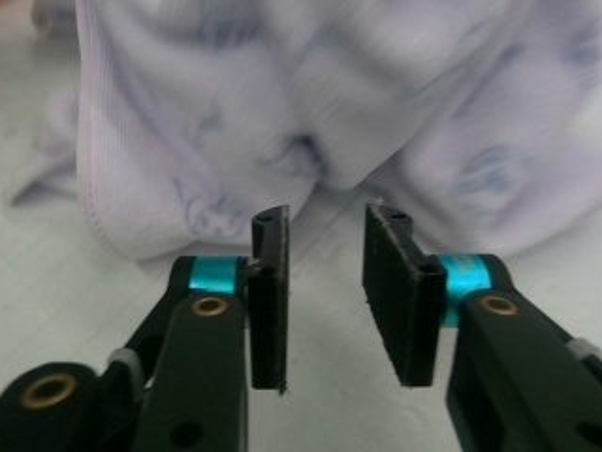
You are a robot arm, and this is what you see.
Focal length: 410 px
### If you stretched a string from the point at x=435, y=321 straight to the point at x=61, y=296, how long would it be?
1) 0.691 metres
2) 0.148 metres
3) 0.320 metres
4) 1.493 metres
2)

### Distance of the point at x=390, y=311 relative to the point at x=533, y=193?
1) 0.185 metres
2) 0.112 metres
2)

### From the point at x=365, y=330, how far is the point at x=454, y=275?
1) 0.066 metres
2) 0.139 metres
1)

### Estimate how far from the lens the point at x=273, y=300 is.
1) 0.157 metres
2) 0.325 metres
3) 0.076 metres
3)

